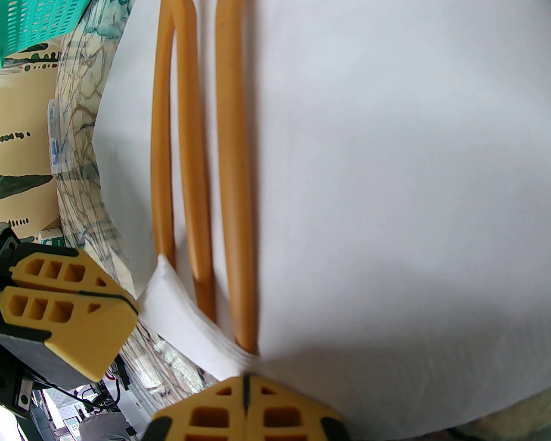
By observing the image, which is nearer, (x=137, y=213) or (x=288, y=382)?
(x=288, y=382)

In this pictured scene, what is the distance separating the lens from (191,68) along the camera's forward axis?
0.076 meters

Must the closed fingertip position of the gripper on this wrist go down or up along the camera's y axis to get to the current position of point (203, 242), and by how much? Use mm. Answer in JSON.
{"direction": "up", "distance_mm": 43}

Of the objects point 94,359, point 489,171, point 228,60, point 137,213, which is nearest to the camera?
point 489,171

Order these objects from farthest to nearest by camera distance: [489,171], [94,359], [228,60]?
[94,359]
[228,60]
[489,171]

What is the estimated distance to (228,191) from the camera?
7.2 cm

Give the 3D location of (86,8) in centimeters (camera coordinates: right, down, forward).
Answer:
(-17.7, -23.5, 20.3)

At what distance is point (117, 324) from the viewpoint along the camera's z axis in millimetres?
102

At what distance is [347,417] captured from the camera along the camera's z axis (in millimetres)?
64

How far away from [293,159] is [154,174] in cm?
6.0

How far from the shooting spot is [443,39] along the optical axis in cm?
3.2

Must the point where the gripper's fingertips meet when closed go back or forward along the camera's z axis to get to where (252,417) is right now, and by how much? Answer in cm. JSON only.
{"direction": "back", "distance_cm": 2.9}

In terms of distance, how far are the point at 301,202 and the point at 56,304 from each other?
101mm

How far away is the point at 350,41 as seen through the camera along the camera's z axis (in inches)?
1.77

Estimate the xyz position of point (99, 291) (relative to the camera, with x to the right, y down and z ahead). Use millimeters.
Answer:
(-61, 28, 104)

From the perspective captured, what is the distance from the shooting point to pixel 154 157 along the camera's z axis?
0.100 m

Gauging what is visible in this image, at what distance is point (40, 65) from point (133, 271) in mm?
561

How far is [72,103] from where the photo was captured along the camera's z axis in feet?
0.843

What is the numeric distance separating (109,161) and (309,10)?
14.8cm

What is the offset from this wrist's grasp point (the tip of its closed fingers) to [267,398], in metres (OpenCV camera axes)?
(0.003, 0.000, -0.020)

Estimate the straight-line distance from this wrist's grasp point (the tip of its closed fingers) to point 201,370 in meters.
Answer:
0.049

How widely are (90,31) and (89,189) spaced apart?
15.2 cm

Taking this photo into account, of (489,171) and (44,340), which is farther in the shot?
(44,340)

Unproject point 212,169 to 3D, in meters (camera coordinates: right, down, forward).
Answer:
(-0.010, -0.016, 0.083)

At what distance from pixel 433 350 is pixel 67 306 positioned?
0.402 feet

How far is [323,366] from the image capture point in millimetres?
67
